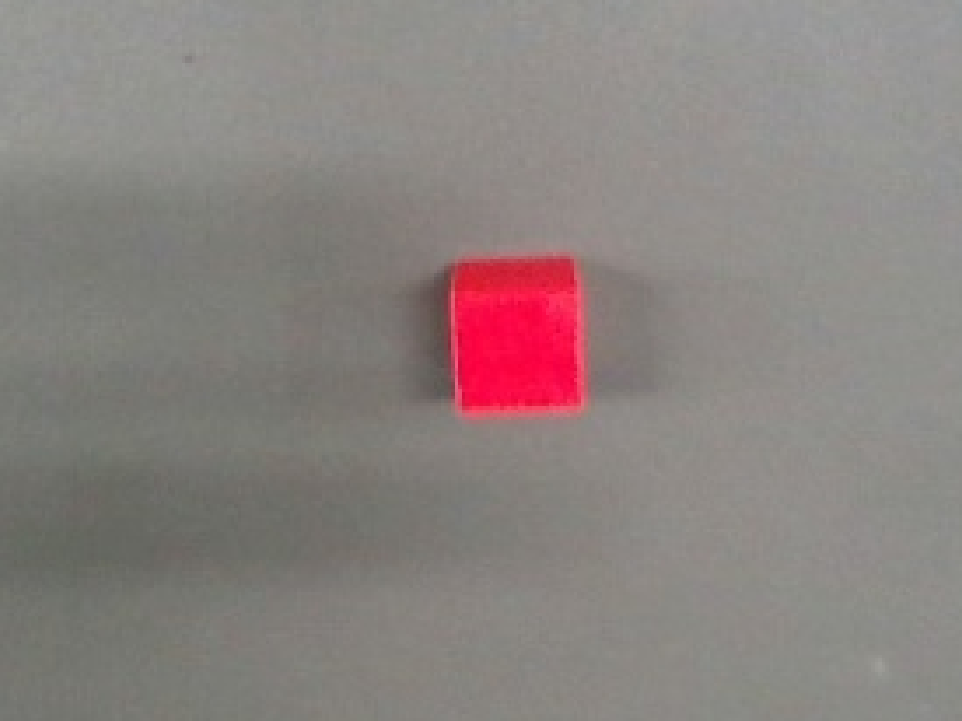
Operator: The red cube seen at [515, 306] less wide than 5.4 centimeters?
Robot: Yes
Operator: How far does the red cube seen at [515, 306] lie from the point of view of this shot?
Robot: 37.0 centimeters
